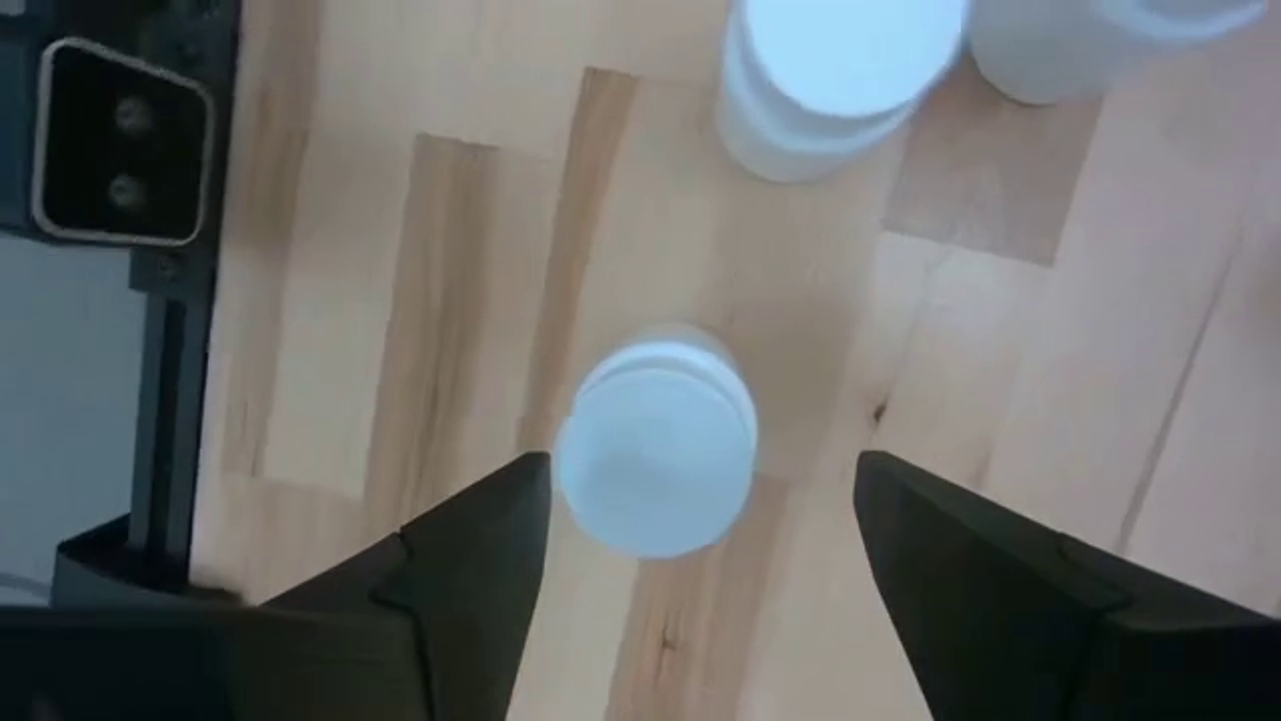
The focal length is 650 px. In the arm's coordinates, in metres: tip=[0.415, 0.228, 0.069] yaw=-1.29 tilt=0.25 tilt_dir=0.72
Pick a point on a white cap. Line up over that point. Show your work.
White cap: at (655, 441)
Going straight down, the gripper lands at: (707, 464)
Offset right in the picture: about -0.009 m
Offset up in the picture: about 0.004 m
Picture right, in the arm's axes = (cos(yaw), sin(yaw)) = (cos(-1.29), sin(-1.29)) = (0.277, -0.961)
Picture up, in the arm's axes = (-sin(yaw), cos(yaw)) = (0.961, 0.277)
Move = offset right * picture right + offset up * picture up = -0.009 * (0.277, -0.961) + 0.004 * (0.961, 0.277) = (0.001, 0.010) m
New position = tip + move = (0.415, 0.228) + (0.001, 0.010) = (0.416, 0.238) m
Length of the move = sqrt(0.001^2 + 0.010^2) = 0.010 m
Lined up before moving (within 0.02 m)? 0.010 < 0.02, so yes
